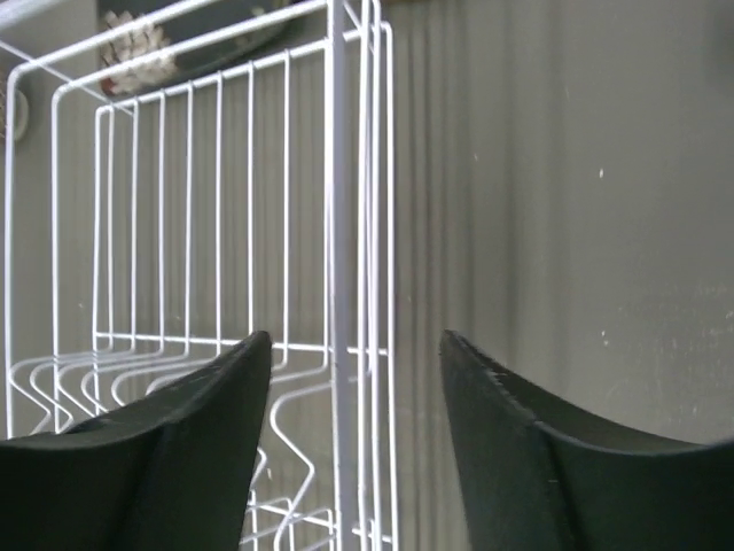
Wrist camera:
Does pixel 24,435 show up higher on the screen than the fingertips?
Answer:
No.
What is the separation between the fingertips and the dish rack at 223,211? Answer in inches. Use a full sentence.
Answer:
The gap between the jaw tips and the dish rack at 223,211 is about 9.1 inches.
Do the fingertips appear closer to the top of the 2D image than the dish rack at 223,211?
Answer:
No.
